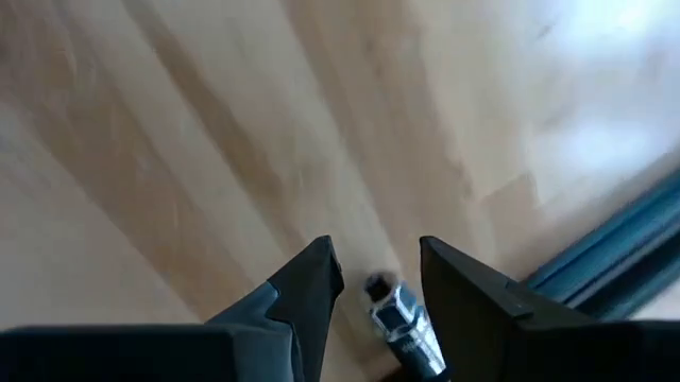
Quick one: depth of the point at column 546, row 306? Answer in a sentence.
The distance from the camera to the point at column 546, row 306 is 6.3cm.
Give me the depth of the point at column 574, row 89. Answer in a sentence.
Measured from the camera, the point at column 574, row 89 is 18.1cm away.
How much distance separates the camera from the point at column 128, row 256? Answer in a sentence.
The camera's distance to the point at column 128, row 256 comes out to 12.6cm.
What's the camera depth reading for the point at column 452, row 179? Answer in a sentence.
In this image, the depth of the point at column 452, row 179 is roughly 17.1cm.
Determine whether the point at column 445, row 253 is positioned at a distance of less than 20cm from the camera. True or false?
true
Report the depth value at the point at column 36, row 287. Answer in a sentence.
The camera is separated from the point at column 36, row 287 by 11.8cm.
Between the point at column 574, row 89 and the point at column 452, row 179, what's the distance? Answer in a sentence.
The straight-line distance between the point at column 574, row 89 and the point at column 452, row 179 is 8.4cm.
I'd like to know the distance between the point at column 445, row 253 and the point at column 589, row 194. Answer in a sentence.
The actual distance between the point at column 445, row 253 and the point at column 589, row 194 is close to 18.1cm.
